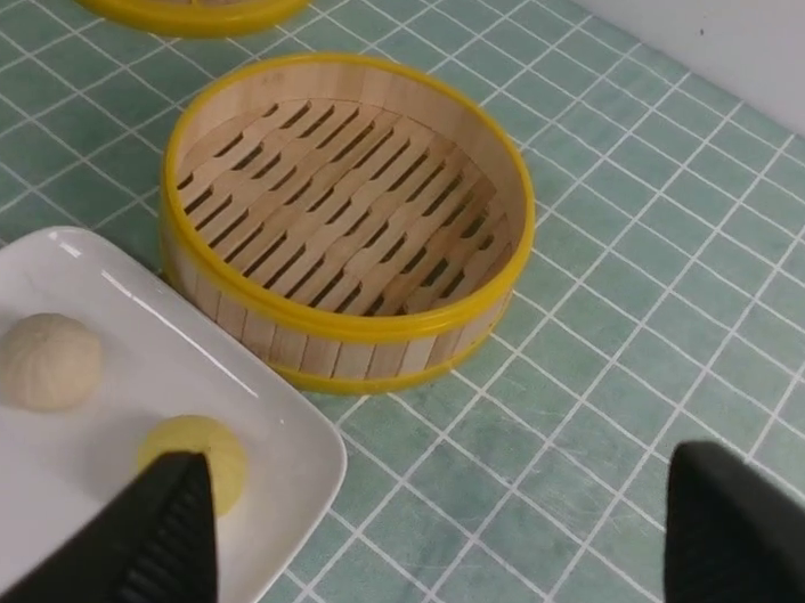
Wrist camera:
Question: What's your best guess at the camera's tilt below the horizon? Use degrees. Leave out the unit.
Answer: 50

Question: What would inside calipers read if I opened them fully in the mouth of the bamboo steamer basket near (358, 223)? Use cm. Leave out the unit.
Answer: 21.7

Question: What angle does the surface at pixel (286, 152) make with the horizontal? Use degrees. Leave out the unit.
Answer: 1

